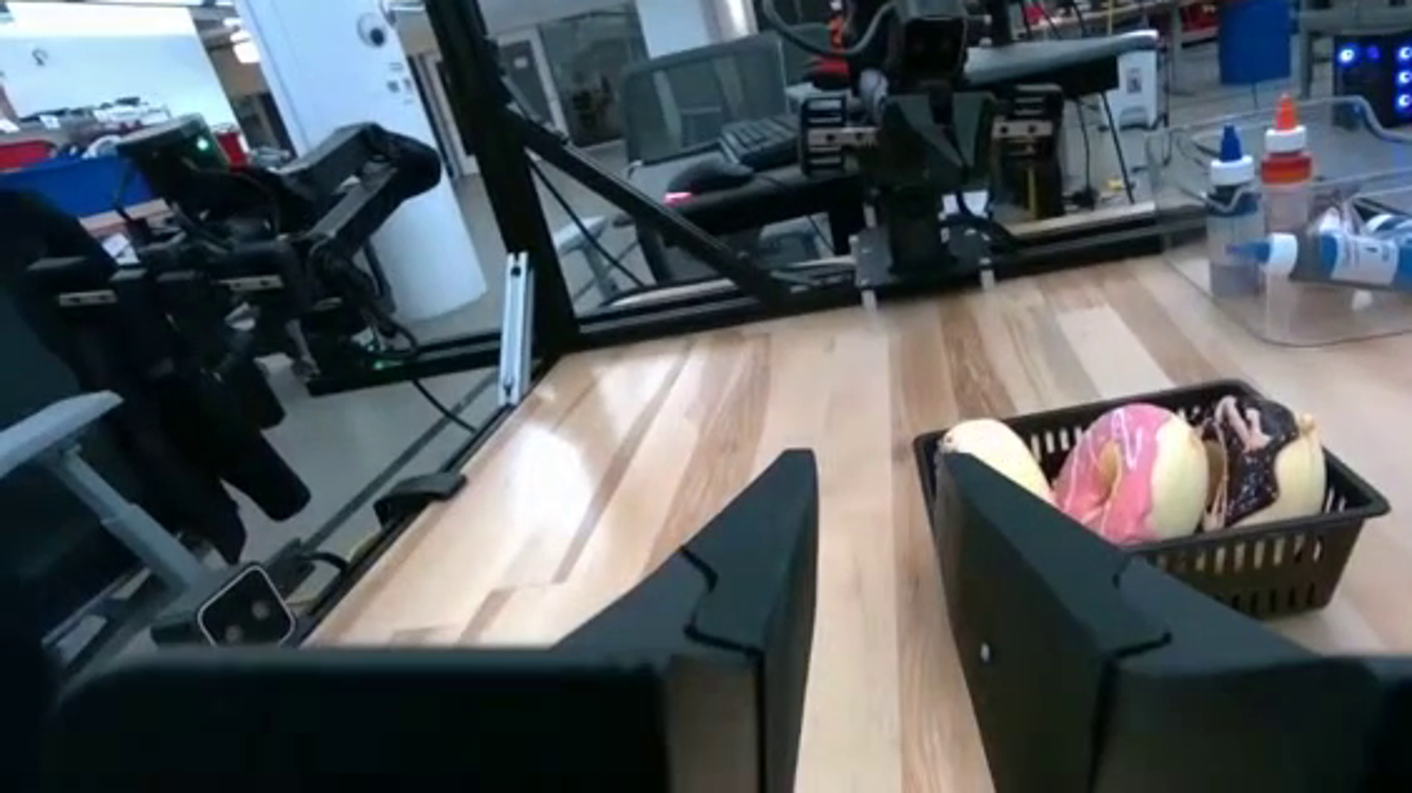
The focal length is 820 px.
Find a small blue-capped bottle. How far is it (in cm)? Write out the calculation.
Pixel: (1232, 171)
Endpoints: (1235, 131), (1235, 296)
Span in the image = 296 - 131 = 165 px
True span: about 11.5 cm
Depth = focal length * true span / span in the image = 820 * 11.5 / 165 = 57.2 cm
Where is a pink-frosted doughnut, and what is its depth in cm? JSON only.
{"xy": [1132, 481], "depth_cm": 31.3}
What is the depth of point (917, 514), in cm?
43.1
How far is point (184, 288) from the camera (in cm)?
65.3
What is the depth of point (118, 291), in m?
0.637
